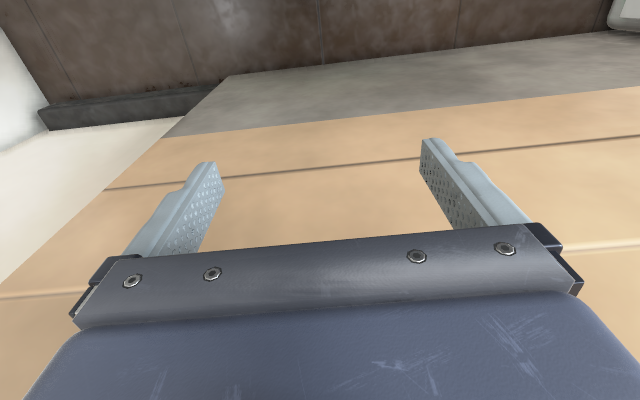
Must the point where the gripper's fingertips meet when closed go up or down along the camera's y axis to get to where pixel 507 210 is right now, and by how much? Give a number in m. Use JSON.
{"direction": "down", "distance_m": 0.022}

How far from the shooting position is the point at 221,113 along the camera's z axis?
53.8 cm

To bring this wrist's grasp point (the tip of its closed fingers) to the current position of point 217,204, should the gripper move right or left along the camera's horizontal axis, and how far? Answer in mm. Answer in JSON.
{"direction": "left", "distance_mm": 54}

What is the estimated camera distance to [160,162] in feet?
1.27

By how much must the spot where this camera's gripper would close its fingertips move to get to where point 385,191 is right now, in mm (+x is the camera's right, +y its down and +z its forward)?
(62, 11, 112)

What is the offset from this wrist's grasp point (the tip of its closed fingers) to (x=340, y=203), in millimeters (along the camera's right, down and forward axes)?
(19, 22, 104)

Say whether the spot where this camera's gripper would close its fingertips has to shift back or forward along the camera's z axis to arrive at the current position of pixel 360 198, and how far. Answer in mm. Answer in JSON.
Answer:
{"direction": "forward", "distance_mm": 107}

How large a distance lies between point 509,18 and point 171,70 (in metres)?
0.92

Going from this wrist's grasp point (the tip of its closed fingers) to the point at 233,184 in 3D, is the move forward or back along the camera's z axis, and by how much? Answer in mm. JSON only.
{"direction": "forward", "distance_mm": 154}

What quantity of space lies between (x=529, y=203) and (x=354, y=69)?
1.934 ft

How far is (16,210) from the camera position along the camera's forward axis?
47.6 cm

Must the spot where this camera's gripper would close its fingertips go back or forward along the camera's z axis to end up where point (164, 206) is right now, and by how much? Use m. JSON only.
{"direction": "back", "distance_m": 0.037}

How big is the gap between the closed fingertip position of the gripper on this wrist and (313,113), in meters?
0.34

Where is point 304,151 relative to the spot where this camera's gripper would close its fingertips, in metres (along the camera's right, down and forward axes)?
(-0.019, -0.042, 0.204)

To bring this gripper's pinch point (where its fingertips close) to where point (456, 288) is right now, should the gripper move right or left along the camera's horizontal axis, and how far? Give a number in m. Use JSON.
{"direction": "right", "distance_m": 0.030}

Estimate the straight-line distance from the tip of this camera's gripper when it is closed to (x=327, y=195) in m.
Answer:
0.12

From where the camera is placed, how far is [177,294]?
0.07 metres

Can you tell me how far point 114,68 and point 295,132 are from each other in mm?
720

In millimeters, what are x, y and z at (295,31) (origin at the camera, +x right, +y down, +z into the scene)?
(-65, -444, 773)

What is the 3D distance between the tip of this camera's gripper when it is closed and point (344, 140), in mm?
228
